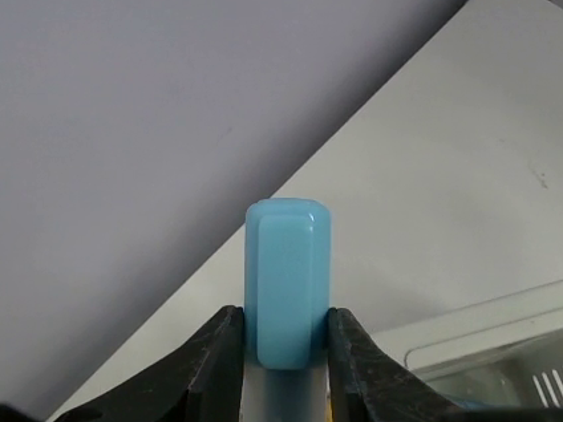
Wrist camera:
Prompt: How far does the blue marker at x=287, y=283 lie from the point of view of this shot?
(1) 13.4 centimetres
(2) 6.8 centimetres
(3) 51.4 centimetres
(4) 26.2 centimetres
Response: 1

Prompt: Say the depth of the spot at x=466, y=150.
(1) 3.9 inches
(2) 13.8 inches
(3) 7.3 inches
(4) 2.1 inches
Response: 2

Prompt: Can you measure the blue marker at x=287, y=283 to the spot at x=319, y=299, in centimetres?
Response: 0.9 centimetres

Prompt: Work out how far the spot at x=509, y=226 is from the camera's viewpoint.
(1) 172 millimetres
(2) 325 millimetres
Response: 2

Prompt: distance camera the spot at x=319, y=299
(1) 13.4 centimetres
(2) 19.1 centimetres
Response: 1

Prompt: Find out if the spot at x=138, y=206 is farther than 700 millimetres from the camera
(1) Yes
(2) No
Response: 2

